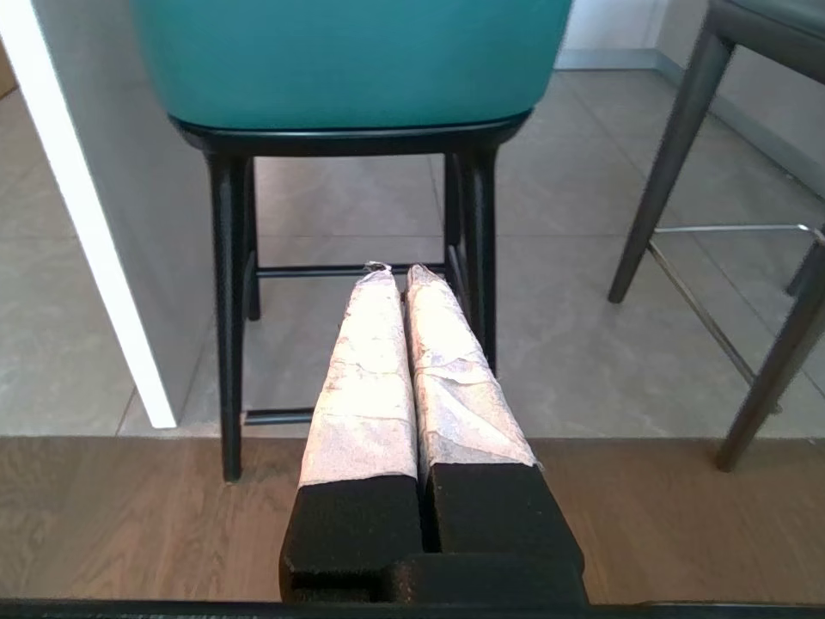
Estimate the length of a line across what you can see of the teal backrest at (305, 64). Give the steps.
True size ≈ 35.7 cm
Opposite edges: (145, 64), (553, 64)
Apparent size = 553 - 145 = 408 px
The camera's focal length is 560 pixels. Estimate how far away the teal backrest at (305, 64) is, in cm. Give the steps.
Depth = focal length · true size / apparent size = 560 · 35.7 / 408 = 49.0 cm
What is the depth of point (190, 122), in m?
0.514
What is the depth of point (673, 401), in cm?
97.0
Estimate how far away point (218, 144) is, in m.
0.525
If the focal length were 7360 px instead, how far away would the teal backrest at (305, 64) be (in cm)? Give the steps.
Depth = focal length · true size / apparent size = 7360 · 35.7 / 408 = 644.0 cm
